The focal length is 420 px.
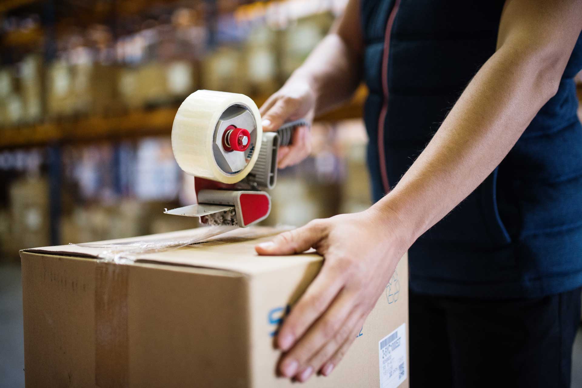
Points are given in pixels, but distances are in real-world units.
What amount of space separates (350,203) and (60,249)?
162cm

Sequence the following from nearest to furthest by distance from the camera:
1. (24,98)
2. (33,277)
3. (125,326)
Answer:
(125,326)
(33,277)
(24,98)

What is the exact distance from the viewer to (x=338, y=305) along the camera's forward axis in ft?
1.48

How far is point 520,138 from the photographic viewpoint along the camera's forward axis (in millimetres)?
724

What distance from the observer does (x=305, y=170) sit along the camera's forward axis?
143 inches

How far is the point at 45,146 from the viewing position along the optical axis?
3.65 metres

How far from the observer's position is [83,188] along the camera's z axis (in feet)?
14.4

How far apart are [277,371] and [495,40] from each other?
2.17 feet

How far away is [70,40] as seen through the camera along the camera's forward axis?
183 inches

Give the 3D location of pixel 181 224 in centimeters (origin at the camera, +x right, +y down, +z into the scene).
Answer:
(-69, 19, 267)

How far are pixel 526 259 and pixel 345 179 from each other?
146cm

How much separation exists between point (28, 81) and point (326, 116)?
2.58 meters

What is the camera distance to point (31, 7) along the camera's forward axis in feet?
12.3

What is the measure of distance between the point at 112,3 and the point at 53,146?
124cm

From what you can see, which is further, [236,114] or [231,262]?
[236,114]

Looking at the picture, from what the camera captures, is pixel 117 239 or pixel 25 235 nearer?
pixel 117 239

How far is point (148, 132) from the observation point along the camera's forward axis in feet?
9.64

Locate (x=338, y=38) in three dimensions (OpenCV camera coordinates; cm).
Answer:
(12, -41, 111)

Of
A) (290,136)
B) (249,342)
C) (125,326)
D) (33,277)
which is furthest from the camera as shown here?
(290,136)

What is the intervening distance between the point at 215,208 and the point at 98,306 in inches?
8.5

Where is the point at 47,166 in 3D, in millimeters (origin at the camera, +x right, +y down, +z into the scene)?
(-2231, -248, 3883)

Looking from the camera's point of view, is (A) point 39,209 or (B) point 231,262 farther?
(A) point 39,209

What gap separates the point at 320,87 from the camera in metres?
1.00
